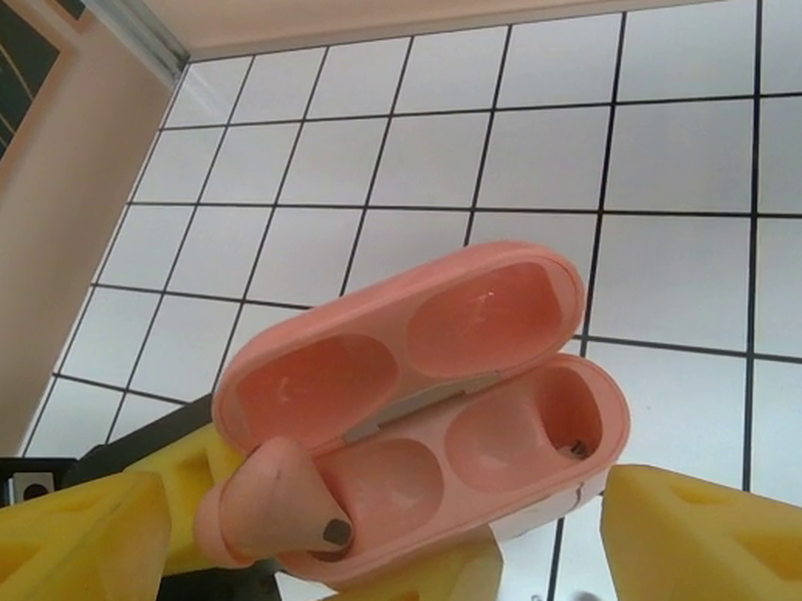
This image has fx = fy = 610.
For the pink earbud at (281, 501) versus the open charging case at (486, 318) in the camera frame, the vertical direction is down.
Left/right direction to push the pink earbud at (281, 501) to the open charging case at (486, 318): right.
